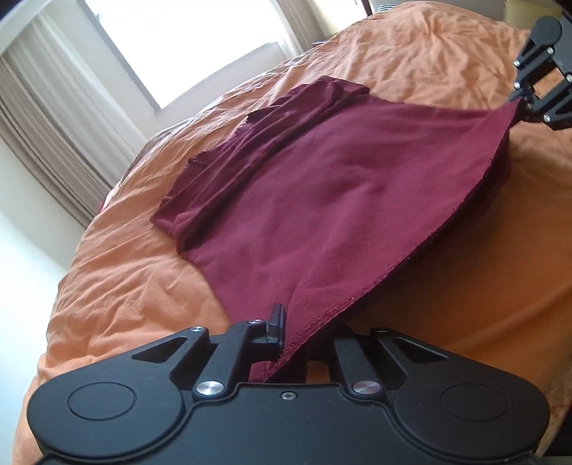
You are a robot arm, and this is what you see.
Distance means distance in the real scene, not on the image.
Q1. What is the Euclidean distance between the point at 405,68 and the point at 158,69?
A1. Approximately 2542 mm

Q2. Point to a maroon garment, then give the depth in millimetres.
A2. 321,186, 310 mm

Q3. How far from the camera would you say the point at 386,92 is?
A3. Approximately 421 mm

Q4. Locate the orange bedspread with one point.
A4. 125,279

